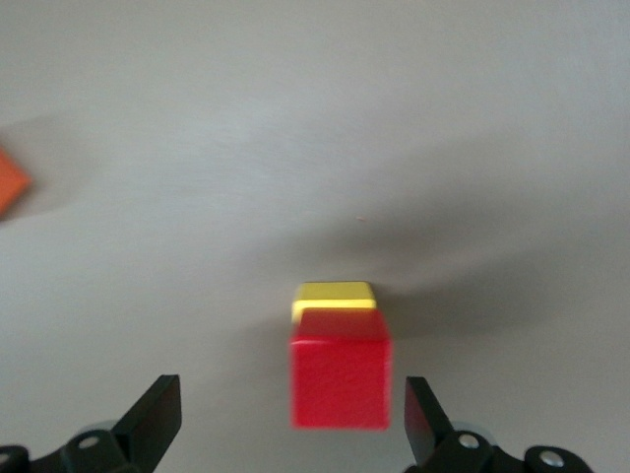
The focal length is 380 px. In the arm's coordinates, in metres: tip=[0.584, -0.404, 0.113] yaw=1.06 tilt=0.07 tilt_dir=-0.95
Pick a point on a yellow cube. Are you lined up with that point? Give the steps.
Yellow cube: at (345, 295)
Where the gripper would land: (297, 363)
Offset right in the picture ≈ 0.026 m
Offset up in the picture ≈ 0.011 m
Picture right, in the arm's axes = (cos(yaw), sin(yaw)) = (cos(1.06), sin(1.06)) = (0.489, 0.872)
Picture up, in the arm's axes = (-sin(yaw), cos(yaw)) = (-0.872, 0.489)
Move = offset right × picture right + offset up × picture up = 0.026 × (0.489, 0.872) + 0.011 × (-0.872, 0.489) = (0.003, 0.028) m
Target = tip + move = (0.584, -0.404) + (0.003, 0.028) = (0.587, -0.376) m
Distance to move = √(0.003² + 0.028²) = 0.028 m
Lined up (within 0.02 m)? 0.028 ≥ 0.02, so no
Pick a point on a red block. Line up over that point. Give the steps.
Red block: at (340, 345)
Where the gripper would land: (297, 363)
Offset right in the picture ≈ 0.020 m
Offset up in the picture ≈ 0.009 m
Picture right, in the arm's axes = (cos(yaw), sin(yaw)) = (cos(1.06), sin(1.06)) = (0.489, 0.872)
Picture up, in the arm's axes = (-sin(yaw), cos(yaw)) = (-0.872, 0.489)
Move = offset right × picture right + offset up × picture up = 0.020 × (0.489, 0.872) + 0.009 × (-0.872, 0.489) = (0.002, 0.022) m
Target = tip + move = (0.584, -0.404) + (0.002, 0.022) = (0.586, -0.382) m
Distance to move = √(0.002² + 0.022²) = 0.022 m
Already lined up (within 0.02 m)? 0.022 ≥ 0.02, so no
